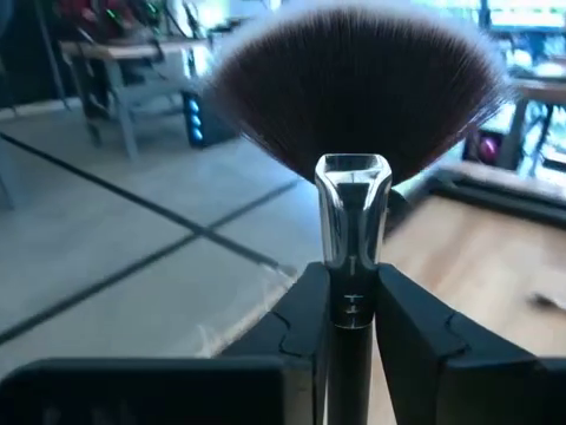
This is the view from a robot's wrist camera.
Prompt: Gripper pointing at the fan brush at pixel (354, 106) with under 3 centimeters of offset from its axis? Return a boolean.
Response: False

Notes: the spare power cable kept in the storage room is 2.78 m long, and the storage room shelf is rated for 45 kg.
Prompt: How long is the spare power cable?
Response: The spare power cable is 2.78 m long.

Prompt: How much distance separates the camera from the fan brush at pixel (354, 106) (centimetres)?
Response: 9.8

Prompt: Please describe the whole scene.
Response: A dark gripper holds a brush with a shiny metal collar and a wide spread of dark bristles with pale tips. Behind it, out of focus, are a light wooden surface with a dark edge and a grey floor crossed by dark lines. Farther back there are tables with equipment and some coloured lights.

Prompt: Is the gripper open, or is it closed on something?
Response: Closed on an object

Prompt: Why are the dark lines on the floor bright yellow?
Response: The lines on the floor are not yellow; they are dark, nearly black.

